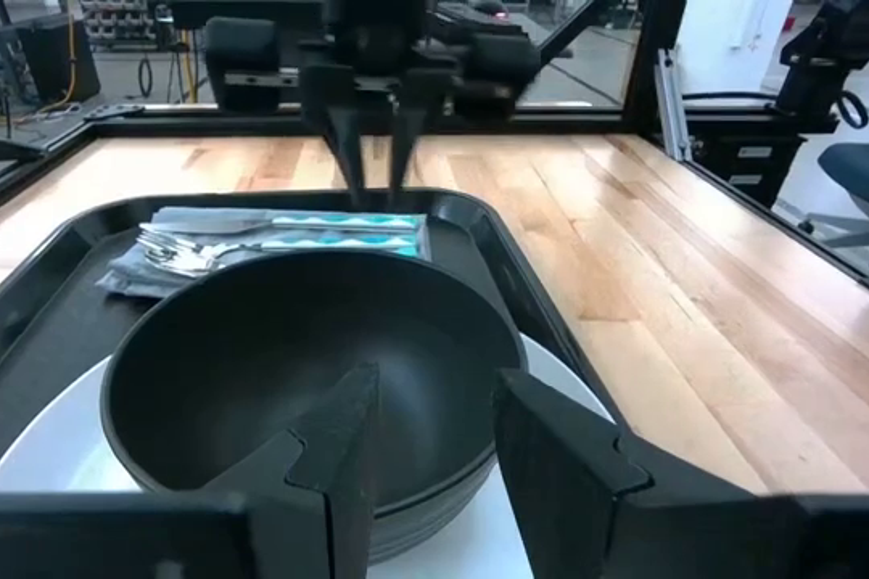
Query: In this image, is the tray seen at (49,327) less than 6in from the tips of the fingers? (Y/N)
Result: N
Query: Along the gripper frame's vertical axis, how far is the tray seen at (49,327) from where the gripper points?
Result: 3.3in down
